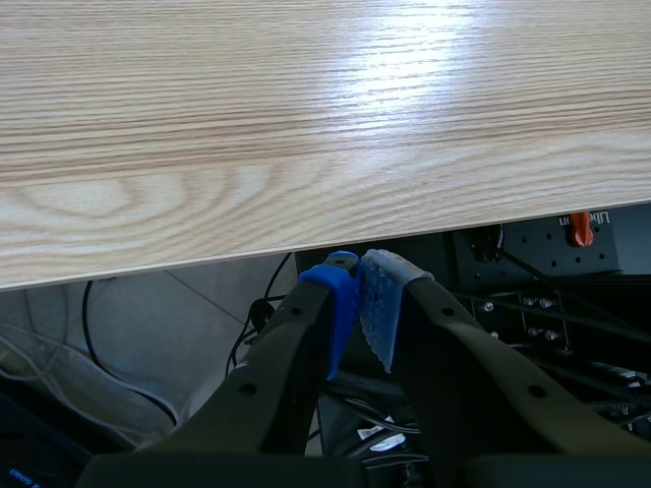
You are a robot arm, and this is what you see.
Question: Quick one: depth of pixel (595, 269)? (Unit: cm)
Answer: 42.9 cm

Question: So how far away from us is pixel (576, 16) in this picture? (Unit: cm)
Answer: 19.0 cm

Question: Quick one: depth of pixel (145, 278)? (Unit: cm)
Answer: 82.5 cm

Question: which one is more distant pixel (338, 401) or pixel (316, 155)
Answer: Pixel (338, 401)

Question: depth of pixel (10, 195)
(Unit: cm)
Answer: 14.1 cm

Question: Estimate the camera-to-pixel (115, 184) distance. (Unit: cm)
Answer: 14.8 cm

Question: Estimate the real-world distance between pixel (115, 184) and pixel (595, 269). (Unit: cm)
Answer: 46.6 cm

